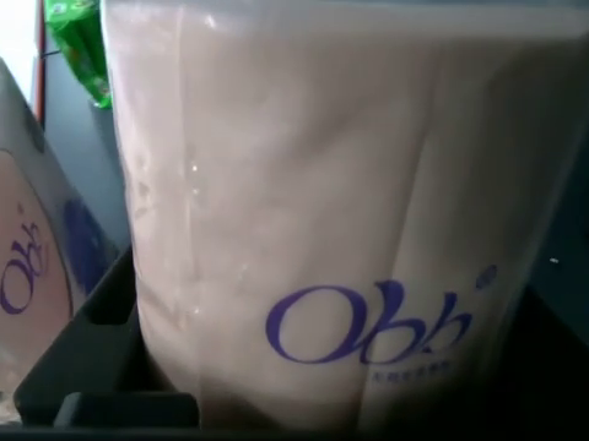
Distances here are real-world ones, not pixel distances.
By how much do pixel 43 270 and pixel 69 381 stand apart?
116mm

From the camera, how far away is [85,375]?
0.233 ft

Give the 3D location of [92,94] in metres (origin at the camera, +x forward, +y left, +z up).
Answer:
(0.459, 0.238, 0.149)

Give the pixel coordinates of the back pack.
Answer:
(342,221)

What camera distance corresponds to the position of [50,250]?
17.4 centimetres

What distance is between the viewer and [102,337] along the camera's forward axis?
0.077m

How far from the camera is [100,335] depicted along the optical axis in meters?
0.078

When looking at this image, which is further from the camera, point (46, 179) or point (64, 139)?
point (64, 139)

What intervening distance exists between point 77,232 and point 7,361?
0.087 m

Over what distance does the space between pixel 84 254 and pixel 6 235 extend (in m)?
0.078

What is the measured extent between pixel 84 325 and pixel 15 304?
88mm

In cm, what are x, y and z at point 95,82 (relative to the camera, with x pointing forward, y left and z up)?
(43.2, 22.1, 15.4)

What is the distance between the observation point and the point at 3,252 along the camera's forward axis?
138 millimetres

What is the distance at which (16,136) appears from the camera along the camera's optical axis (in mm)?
170

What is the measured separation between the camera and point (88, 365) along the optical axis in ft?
0.238

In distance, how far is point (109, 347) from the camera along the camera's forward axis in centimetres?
7.5
